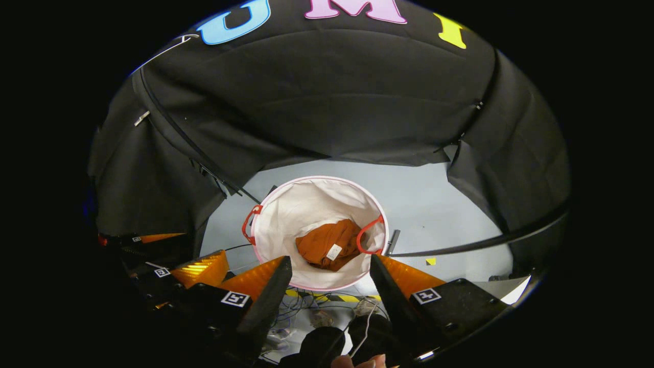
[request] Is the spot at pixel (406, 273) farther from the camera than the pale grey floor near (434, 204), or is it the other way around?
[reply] the pale grey floor near (434, 204)
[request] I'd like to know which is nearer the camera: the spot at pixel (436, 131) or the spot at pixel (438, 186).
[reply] the spot at pixel (436, 131)
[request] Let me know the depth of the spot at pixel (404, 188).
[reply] about 41.4 inches
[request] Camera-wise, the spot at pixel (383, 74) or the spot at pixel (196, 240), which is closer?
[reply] the spot at pixel (383, 74)
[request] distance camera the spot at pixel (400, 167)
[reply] about 43.8 inches
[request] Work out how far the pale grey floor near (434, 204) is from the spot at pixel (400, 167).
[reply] about 15.9 inches
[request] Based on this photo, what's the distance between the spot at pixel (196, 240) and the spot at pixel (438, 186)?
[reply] about 77.2 inches
